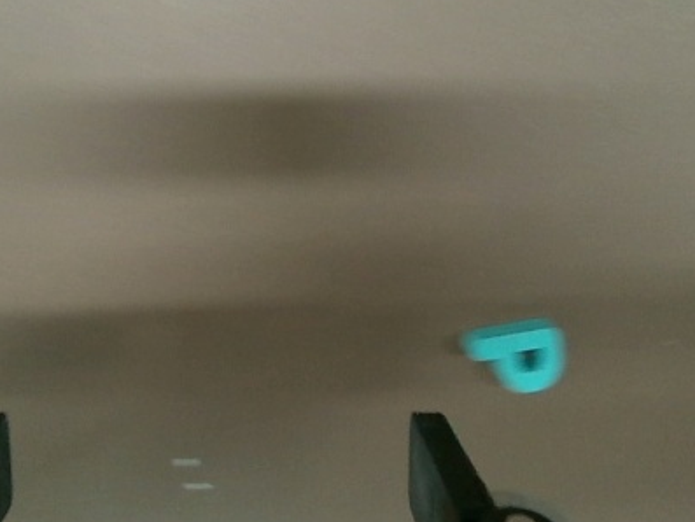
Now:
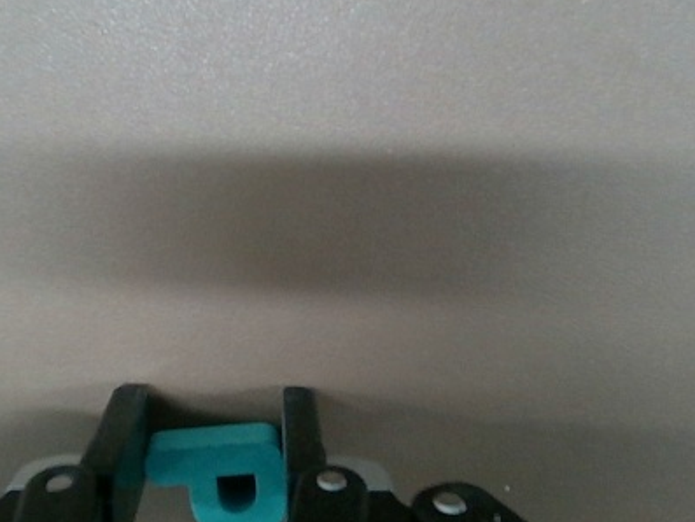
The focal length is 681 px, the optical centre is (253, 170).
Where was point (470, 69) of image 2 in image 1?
[656, 87]
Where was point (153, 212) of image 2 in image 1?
[461, 191]
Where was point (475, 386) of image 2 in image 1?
[655, 278]
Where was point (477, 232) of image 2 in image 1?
[658, 185]
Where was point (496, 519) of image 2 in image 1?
on the gripper
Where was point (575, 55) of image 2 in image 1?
out of view
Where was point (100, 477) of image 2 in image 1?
on the gripper
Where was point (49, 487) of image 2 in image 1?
on the gripper
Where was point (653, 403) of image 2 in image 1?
out of view
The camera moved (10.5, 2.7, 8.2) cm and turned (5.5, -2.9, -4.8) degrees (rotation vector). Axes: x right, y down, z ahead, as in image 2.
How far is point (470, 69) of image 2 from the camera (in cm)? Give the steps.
In image 1: (656, 87)
Lens distortion: small
With the camera's turn undone = (656, 87) rotated by (-5.5, 2.9, 4.8) degrees = (705, 187)
Shift in x = 705 - 470 = 235 px
Pixels from centre = 705 - 253 = 452 px
Depth = (focal length · move right - pixels from centre · move ahead) / shift = (681 · 10.5 - 452 · 8.2) / 235 = (7150.5 - 3706.4) / 235 = 3444.1 / 235 = 14.7 cm
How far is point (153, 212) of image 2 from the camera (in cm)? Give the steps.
In image 1: (461, 191)
Lens distortion: small
With the camera's turn undone = (461, 191) rotated by (-5.5, 2.9, 4.8) degrees = (496, 277)
Shift in x = 496 - 153 = 343 px
Pixels from centre = 496 - 253 = 243 px
Depth = (focal length · move right - pixels from centre · move ahead) / shift = (681 · 10.5 - 243 · 8.2) / 343 = (7150.5 - 1992.6) / 343 = 5157.9 / 343 = 15.0 cm
